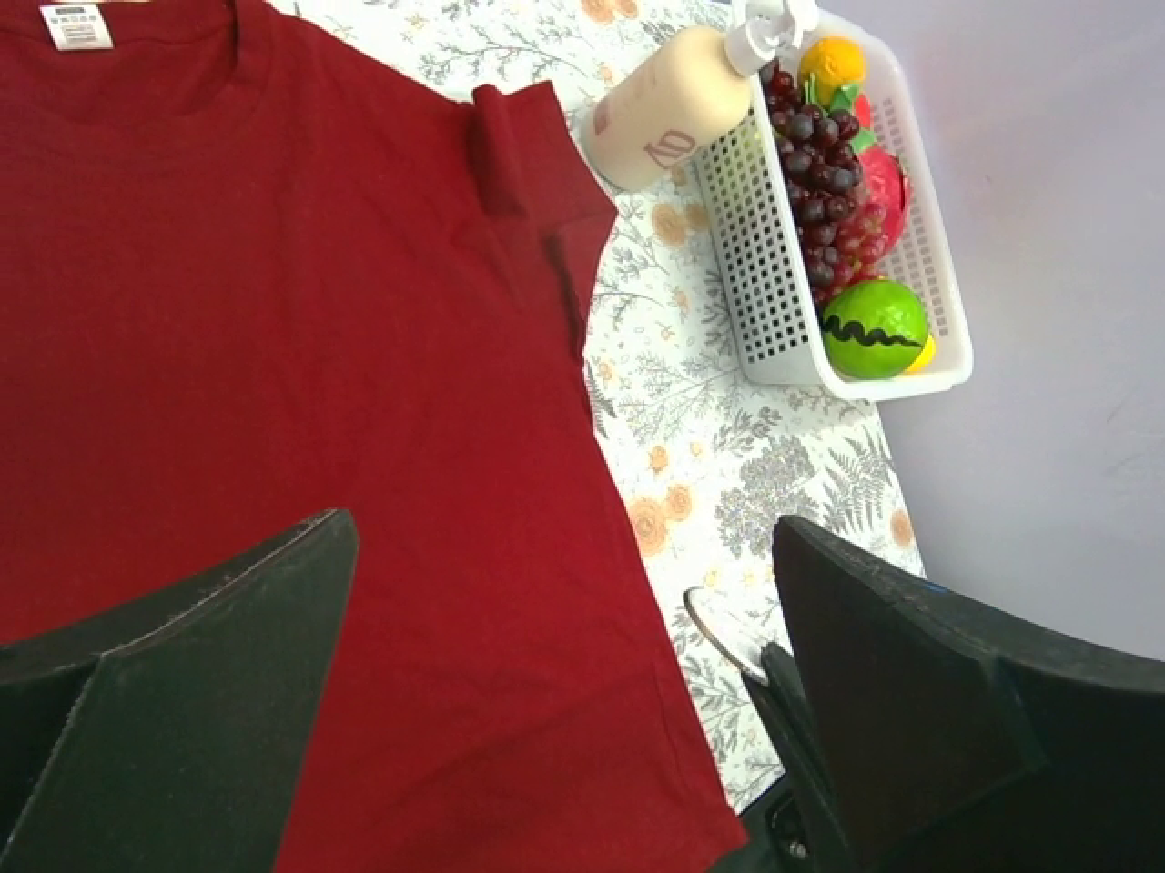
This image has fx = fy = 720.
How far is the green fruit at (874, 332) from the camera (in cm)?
57.9
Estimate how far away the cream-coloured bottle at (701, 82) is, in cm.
50.2
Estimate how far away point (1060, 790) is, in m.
0.064
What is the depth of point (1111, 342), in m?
0.637
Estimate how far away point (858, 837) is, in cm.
10.7
